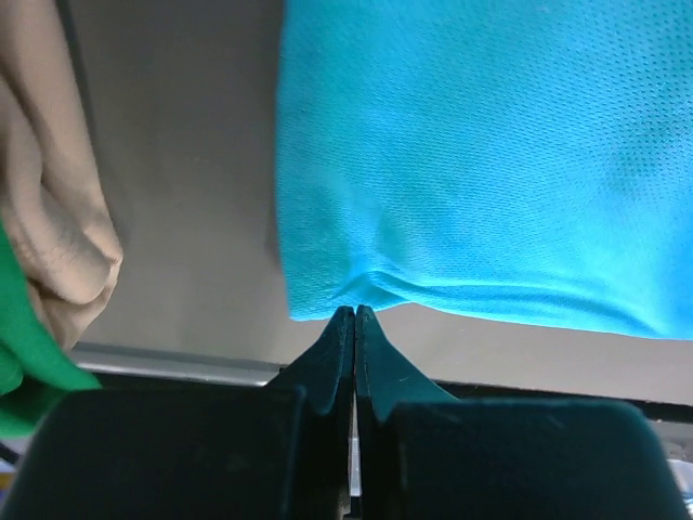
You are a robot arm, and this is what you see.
**Question:** quick check: pixel (602, 177) or pixel (456, 290) closer to cam?
**Answer:** The nearer one is pixel (602, 177).

**Question:** Find the rumpled beige cloth and give the pixel.
**Answer:** (54, 217)

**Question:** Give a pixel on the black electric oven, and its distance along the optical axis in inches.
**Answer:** I don't see a black electric oven.

